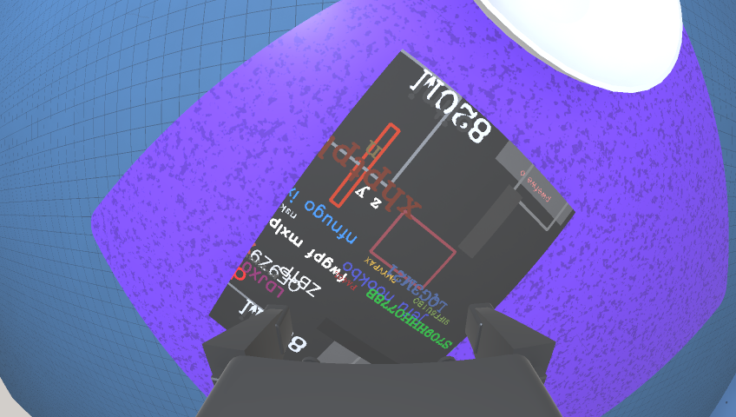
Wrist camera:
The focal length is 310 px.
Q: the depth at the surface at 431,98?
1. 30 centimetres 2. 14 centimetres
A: 2. 14 centimetres
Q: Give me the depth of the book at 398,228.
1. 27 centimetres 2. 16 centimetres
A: 2. 16 centimetres
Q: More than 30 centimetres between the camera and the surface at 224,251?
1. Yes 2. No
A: 2. No
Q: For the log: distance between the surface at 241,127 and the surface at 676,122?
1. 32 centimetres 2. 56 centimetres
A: 1. 32 centimetres
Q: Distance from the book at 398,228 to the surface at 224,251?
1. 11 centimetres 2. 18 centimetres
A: 1. 11 centimetres
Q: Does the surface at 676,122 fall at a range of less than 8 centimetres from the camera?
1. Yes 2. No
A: 2. No
